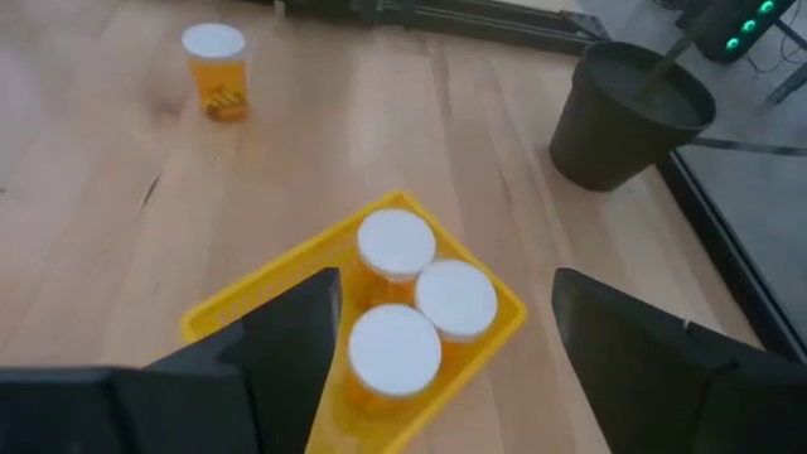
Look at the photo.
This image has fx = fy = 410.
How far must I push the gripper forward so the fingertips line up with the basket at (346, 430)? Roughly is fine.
81 millimetres
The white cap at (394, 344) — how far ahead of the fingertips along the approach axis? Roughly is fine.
72 millimetres
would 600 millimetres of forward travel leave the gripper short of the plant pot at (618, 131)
no
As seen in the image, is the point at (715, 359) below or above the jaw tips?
below
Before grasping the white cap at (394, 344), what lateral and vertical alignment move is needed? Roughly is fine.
left: 14 millimetres, then down: 69 millimetres
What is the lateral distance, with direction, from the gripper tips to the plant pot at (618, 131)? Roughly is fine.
right: 168 millimetres
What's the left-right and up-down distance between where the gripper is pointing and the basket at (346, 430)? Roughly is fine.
left: 42 millimetres, then down: 136 millimetres
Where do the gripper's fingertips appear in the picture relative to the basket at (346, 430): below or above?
above
